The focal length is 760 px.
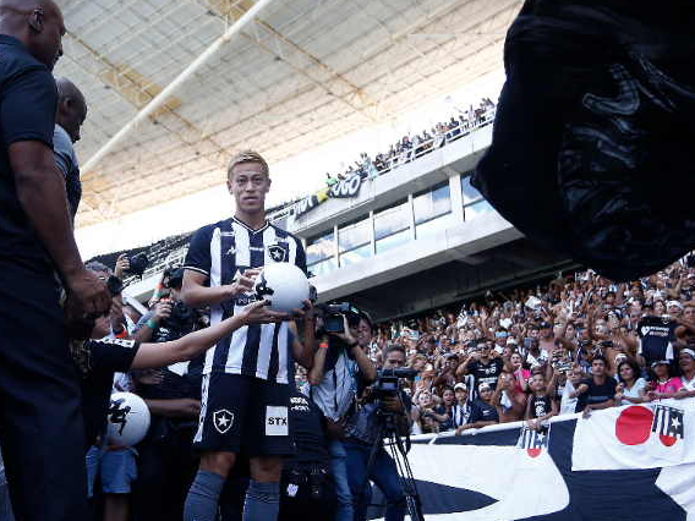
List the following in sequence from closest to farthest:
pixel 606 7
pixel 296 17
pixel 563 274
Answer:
pixel 606 7 → pixel 563 274 → pixel 296 17

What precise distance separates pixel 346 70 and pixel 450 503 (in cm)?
2050

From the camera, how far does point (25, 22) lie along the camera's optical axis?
2.26 metres

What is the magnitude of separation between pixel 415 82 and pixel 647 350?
66.0 ft

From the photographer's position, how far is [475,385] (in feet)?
32.3

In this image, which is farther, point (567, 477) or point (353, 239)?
point (353, 239)

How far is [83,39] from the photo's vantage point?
23804 mm

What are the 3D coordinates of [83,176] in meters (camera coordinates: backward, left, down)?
(-29.35, 10.17, -3.23)

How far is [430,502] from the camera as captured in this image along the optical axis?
706 cm

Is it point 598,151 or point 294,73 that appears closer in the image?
point 598,151

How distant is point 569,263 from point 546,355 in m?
10.6

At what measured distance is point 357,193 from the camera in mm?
24785

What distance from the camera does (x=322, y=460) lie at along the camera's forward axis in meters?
4.52

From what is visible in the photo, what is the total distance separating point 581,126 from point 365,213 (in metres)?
21.8

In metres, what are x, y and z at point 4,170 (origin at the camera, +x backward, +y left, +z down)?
(-2.03, 0.92, -0.24)

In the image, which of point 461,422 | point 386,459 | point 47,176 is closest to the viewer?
point 47,176

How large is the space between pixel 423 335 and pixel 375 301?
25.2 feet

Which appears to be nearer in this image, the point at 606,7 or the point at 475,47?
the point at 606,7

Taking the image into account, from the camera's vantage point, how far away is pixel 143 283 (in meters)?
31.2

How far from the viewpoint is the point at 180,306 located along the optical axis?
3732 millimetres

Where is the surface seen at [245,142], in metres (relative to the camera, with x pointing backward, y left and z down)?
(-28.34, 3.80, -4.39)

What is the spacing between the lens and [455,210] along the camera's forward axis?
21911 millimetres

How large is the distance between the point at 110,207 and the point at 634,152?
101 feet
